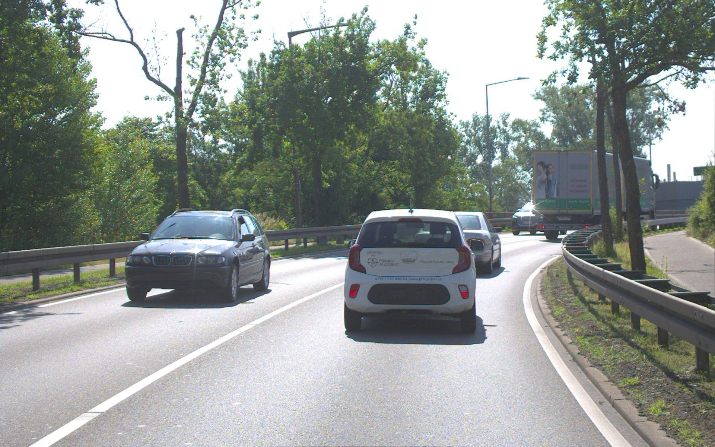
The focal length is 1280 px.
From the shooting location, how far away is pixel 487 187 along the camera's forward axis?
7408 centimetres

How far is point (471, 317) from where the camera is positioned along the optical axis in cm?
1449

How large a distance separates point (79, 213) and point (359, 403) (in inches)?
1083

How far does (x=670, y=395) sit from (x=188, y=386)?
3.98 m

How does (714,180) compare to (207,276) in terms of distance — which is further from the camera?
(714,180)

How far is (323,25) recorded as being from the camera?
149 ft

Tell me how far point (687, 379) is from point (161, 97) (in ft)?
77.8

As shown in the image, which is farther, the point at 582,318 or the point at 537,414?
the point at 582,318

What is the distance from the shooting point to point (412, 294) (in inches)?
579

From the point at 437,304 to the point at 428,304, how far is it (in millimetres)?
99

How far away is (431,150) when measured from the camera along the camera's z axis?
60.1 metres

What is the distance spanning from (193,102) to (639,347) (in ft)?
74.4

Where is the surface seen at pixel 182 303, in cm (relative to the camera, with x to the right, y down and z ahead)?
(-267, 129, 1974)

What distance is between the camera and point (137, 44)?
32.1m

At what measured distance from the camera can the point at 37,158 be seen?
3469 centimetres

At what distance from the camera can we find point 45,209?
35.2 m

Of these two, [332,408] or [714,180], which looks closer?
[332,408]

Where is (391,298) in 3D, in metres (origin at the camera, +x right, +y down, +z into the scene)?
(0.41, 0.88, 14.25)

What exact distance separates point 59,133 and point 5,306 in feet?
54.4

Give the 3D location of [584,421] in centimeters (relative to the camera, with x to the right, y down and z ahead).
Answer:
(161, 142, 900)

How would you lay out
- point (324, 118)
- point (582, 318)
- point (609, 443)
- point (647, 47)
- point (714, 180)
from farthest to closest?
point (324, 118)
point (714, 180)
point (647, 47)
point (582, 318)
point (609, 443)

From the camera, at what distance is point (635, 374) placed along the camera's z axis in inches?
423

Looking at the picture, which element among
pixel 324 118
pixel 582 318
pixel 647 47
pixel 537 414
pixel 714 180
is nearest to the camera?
pixel 537 414
